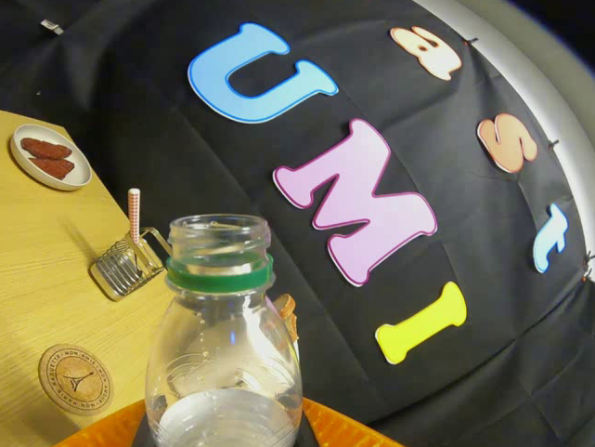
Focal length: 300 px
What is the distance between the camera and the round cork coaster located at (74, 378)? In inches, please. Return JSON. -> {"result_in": 8.8}
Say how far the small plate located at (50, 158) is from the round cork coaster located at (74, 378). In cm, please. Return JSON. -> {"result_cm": 50.7}
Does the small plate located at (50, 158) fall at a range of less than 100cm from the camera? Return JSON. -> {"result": true}
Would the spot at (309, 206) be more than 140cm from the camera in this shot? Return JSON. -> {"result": false}
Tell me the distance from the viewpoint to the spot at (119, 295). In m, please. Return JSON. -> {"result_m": 0.382}
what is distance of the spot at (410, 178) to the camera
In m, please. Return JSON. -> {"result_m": 0.752}
